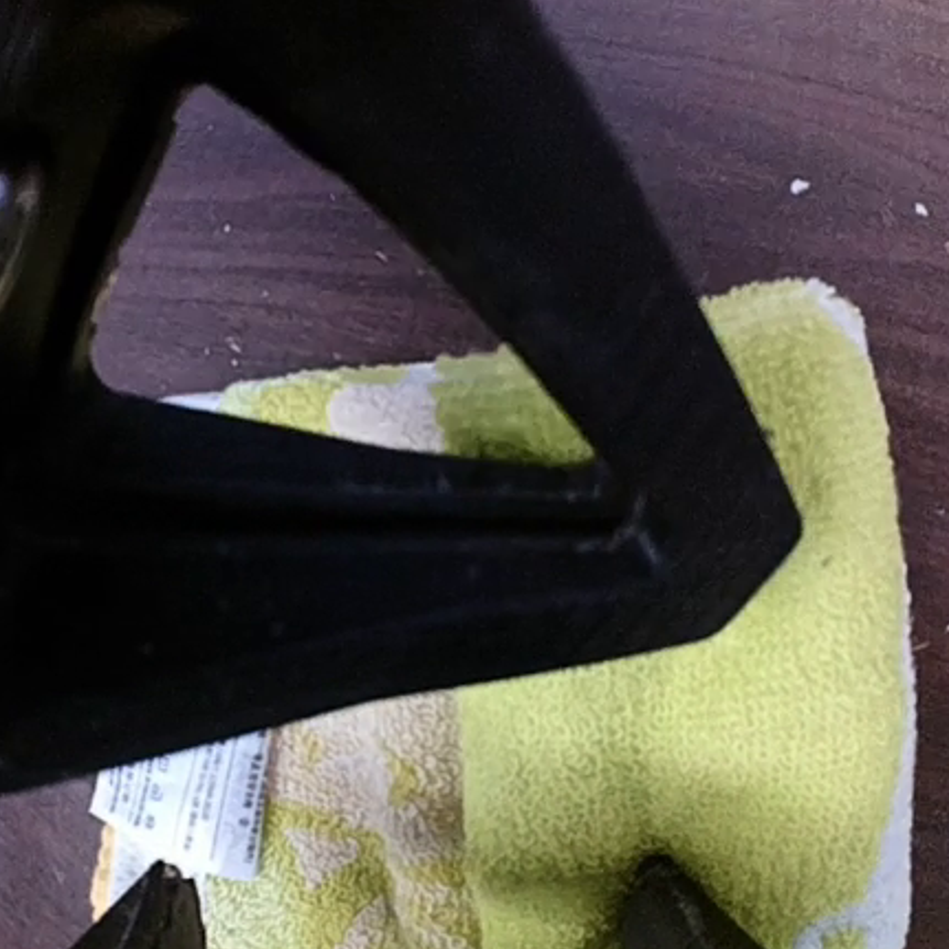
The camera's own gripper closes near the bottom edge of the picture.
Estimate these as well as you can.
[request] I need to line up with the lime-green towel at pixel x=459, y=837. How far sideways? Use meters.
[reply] Right: 0.006 m.
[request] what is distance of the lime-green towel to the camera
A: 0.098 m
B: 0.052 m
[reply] A
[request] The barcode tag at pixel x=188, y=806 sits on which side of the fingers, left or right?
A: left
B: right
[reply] A
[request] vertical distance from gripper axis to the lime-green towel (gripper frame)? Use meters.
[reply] Up: 0.006 m.
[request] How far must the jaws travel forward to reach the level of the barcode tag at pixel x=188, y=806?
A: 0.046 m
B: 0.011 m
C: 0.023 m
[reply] C
